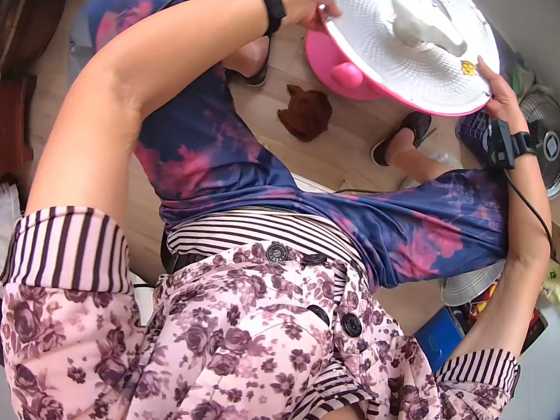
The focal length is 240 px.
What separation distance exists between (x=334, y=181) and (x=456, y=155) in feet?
1.525

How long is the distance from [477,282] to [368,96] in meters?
0.759

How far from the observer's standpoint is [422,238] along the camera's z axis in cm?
32.4

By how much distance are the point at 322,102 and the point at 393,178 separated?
331 mm

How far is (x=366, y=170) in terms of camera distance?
2.213 feet

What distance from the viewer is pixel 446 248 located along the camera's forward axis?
298mm

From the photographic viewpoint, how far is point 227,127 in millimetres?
293

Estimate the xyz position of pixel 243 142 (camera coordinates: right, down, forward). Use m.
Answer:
(-0.052, -0.097, 0.324)

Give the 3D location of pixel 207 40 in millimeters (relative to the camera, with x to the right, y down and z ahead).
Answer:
(-61, -145, 155)

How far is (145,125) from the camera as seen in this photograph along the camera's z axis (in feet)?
0.689

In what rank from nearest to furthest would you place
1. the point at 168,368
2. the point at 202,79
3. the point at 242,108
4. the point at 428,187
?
the point at 168,368, the point at 202,79, the point at 428,187, the point at 242,108

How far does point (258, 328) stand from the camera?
5.28 inches

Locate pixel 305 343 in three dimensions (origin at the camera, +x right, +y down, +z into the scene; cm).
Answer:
(1.7, 8.4, 13.0)

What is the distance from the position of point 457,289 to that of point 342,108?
2.410ft

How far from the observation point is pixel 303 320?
0.140 m

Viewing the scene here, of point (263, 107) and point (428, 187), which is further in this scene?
point (263, 107)

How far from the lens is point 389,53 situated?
296 mm

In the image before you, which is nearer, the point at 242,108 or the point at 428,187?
the point at 428,187

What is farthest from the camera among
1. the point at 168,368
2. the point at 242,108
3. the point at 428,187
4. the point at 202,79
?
the point at 242,108

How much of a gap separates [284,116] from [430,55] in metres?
0.414

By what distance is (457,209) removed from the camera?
0.301 meters

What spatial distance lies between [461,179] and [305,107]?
40.0cm

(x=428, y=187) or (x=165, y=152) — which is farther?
(x=428, y=187)
